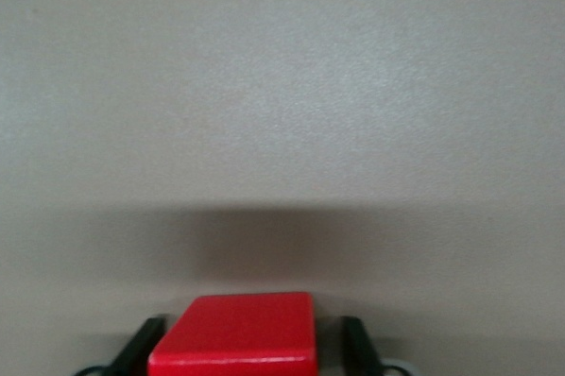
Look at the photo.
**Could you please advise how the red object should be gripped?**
Gently, by its two opposite sides

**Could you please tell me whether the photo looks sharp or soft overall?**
Soft and slightly blurry

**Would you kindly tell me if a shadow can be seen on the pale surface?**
Yes, there is a shadow on the pale surface.

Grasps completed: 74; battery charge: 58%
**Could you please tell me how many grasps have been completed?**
74 grasps

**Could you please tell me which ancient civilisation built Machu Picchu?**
The Inca

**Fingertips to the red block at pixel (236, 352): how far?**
7.2 centimeters

